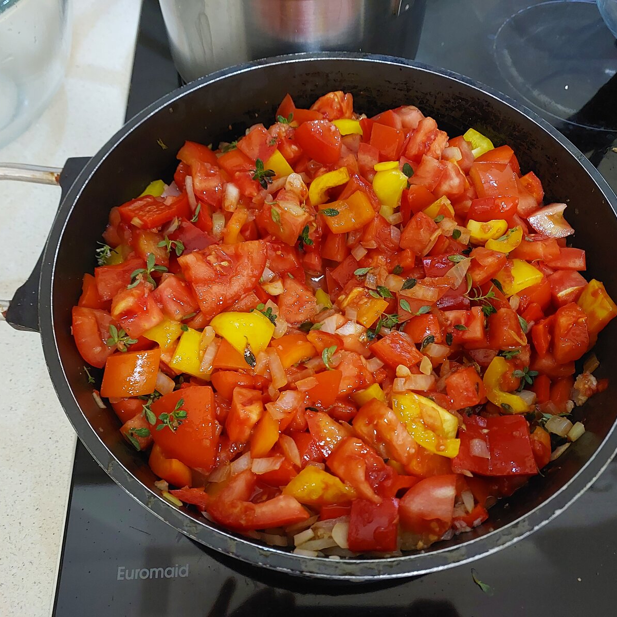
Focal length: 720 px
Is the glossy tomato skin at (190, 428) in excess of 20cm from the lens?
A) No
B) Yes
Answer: B
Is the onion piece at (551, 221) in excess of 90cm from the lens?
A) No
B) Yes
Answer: A
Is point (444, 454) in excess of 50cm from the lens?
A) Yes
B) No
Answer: B
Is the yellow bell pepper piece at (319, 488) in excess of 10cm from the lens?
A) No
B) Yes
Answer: B
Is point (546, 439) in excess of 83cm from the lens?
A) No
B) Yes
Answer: A
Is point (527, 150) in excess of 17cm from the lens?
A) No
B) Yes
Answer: B
